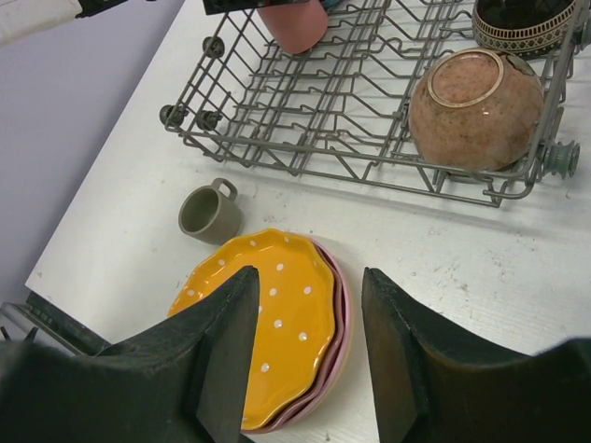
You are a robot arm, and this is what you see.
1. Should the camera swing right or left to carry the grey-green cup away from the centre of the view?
right
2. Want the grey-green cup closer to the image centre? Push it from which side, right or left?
left
